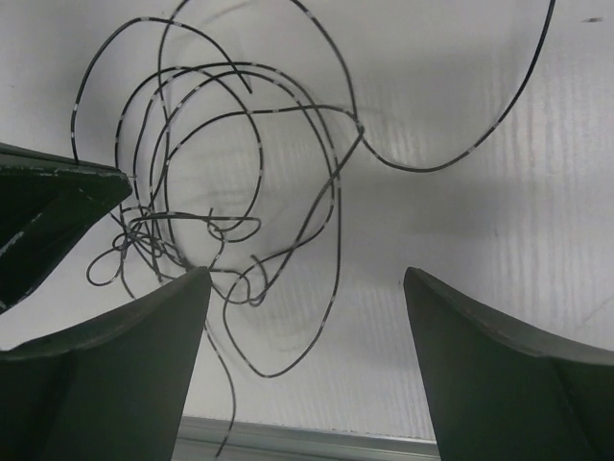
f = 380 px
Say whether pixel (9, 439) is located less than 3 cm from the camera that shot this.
Nope.

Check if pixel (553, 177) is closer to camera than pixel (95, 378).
Nope.

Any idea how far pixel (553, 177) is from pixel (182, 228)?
My estimate is 19.8 cm.

